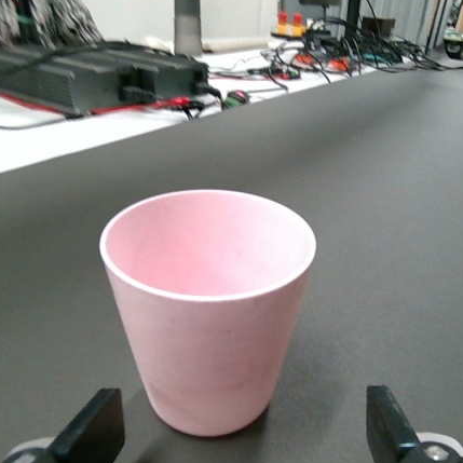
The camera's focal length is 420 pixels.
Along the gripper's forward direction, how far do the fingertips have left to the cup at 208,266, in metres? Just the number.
0.030
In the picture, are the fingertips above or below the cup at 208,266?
below
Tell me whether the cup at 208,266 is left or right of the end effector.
left
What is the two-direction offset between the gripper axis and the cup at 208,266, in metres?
left: 0.019, up: 0.056
